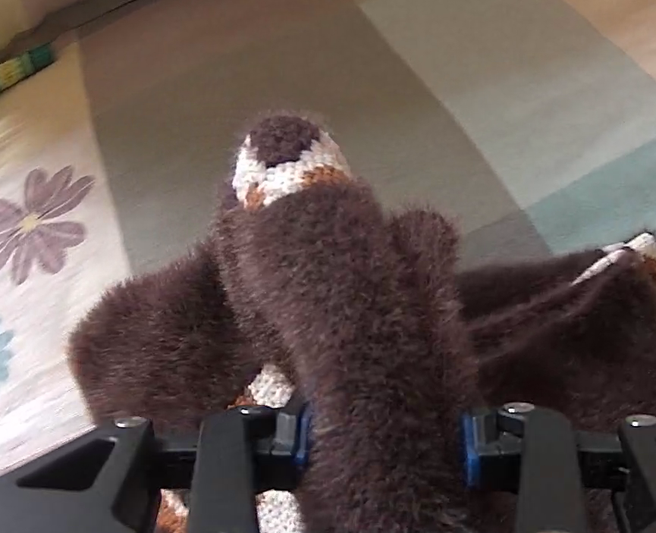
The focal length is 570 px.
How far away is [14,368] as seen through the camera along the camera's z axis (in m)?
0.276

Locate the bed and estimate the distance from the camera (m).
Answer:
(547, 57), 0.348 m

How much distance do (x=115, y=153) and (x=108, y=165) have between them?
1.0 cm

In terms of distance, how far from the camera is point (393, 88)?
349mm

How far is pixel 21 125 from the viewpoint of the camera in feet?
1.281

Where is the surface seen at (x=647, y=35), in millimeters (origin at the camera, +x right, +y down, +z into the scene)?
(238, -175, 355)

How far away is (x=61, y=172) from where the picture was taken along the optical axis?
356 millimetres

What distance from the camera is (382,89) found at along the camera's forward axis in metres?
0.349

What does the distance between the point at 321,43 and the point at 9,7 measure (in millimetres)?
307

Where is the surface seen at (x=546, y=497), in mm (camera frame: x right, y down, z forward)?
(30, 33, 71)

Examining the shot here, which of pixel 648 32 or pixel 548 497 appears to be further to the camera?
pixel 648 32

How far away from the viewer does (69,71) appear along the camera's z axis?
415 millimetres

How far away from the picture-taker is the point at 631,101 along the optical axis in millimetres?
313

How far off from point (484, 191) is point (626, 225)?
78mm

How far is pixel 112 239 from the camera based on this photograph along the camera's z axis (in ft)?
1.034

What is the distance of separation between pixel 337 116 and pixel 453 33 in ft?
0.373

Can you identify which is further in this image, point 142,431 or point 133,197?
point 133,197

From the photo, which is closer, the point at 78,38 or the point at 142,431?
the point at 142,431
